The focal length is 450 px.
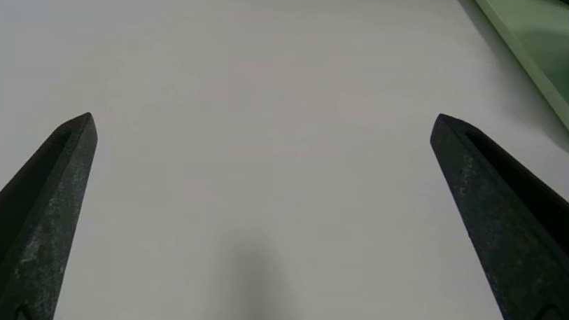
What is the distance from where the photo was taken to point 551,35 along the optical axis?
0.366 meters

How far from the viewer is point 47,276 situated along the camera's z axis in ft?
0.271

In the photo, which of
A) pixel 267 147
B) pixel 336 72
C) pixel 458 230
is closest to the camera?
pixel 458 230

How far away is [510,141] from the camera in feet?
0.925

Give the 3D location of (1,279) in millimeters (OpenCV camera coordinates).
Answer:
(-44, 19, 66)

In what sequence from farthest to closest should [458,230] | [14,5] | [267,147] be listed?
1. [14,5]
2. [267,147]
3. [458,230]

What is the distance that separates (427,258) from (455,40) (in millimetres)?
200

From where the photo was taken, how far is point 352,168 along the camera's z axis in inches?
10.02

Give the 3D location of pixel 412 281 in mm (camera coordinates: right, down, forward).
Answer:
(55, 53, 211)

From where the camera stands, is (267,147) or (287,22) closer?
(267,147)

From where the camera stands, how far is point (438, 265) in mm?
218

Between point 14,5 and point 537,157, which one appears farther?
point 14,5

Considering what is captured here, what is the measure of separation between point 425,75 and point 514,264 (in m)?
0.245

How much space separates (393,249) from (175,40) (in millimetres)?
211

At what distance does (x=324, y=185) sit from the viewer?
244 mm

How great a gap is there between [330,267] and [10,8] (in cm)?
32.6

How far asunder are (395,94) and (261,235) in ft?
0.469

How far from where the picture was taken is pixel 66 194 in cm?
9.4

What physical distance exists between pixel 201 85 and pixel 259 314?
0.158 metres

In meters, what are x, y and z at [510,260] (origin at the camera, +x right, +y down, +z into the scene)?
(0.043, 0.019, 0.095)

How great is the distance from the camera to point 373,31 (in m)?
0.356

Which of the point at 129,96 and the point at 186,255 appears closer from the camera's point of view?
the point at 186,255

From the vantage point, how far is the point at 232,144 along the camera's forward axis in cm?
25.7
